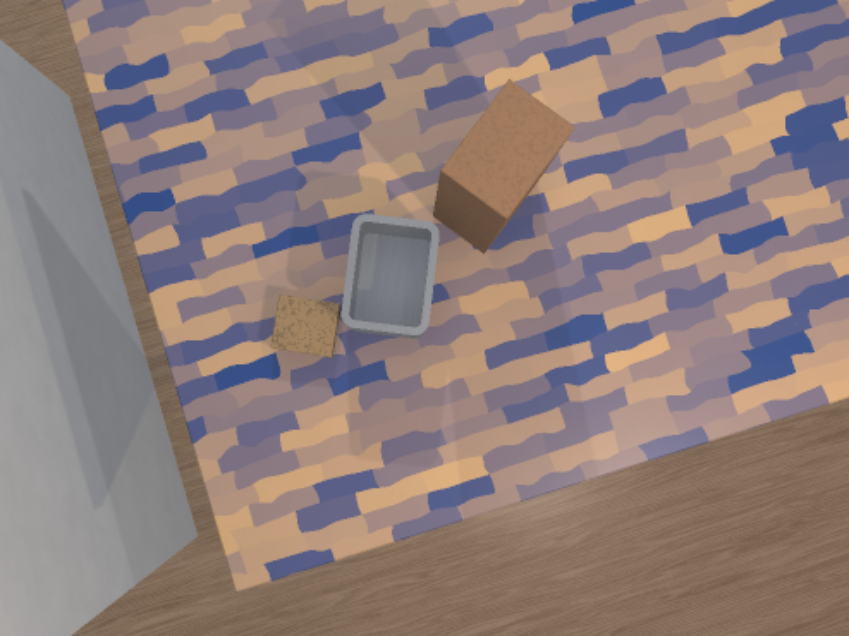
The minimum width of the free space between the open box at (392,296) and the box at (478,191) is 19 millimeters.
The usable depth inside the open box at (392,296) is 82 millimeters.
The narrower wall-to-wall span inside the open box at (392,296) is 75 millimeters.
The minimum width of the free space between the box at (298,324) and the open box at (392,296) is 8 millimeters.
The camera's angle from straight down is 4 degrees.
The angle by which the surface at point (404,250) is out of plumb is 90 degrees.
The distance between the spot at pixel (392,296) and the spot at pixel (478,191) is 258 millimeters.
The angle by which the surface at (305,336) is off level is 0 degrees.
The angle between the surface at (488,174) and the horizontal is 0 degrees.
